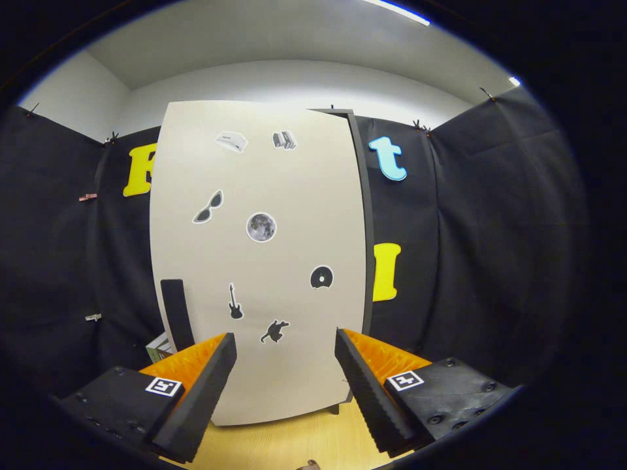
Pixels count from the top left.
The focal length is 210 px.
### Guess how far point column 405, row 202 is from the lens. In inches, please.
That's 42.6 in.

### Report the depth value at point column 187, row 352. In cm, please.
Depth: 9.8 cm.

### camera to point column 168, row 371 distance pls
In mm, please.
Close to 72 mm.

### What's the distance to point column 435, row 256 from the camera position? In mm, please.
Point column 435, row 256 sits about 1088 mm away.

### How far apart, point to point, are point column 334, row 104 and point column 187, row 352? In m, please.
Roughly 1.345 m.

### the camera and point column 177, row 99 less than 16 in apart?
No

